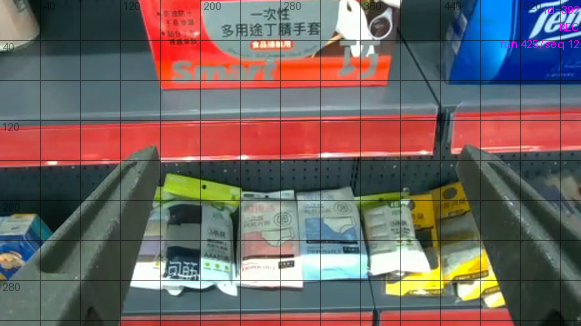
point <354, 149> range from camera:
390 mm.
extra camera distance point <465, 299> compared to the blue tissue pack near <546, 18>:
352 mm.
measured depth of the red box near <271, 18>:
365 mm.
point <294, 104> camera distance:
390 mm.
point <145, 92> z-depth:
407 mm.
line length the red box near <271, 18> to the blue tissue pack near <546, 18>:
255 mm.
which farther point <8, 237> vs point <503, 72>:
Point <8, 237>.
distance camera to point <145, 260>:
721 mm.
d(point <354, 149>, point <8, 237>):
594 mm.
